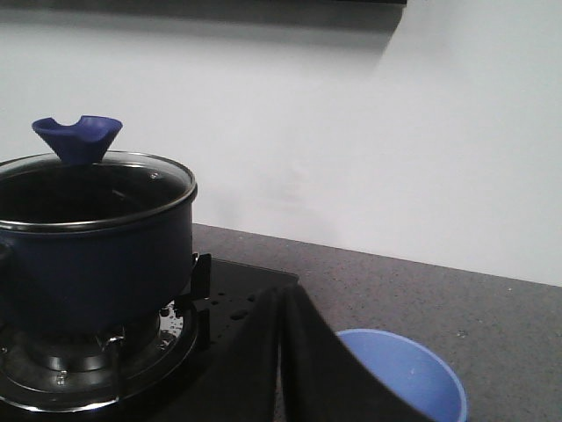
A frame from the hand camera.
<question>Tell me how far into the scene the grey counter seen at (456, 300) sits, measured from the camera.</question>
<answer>50.5 centimetres from the camera.</answer>
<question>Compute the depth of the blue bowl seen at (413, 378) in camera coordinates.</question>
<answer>The depth is 26.5 centimetres.</answer>
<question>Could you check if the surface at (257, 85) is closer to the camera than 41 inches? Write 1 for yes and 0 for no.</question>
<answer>1</answer>
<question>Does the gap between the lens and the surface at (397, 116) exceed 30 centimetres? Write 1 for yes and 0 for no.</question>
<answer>1</answer>
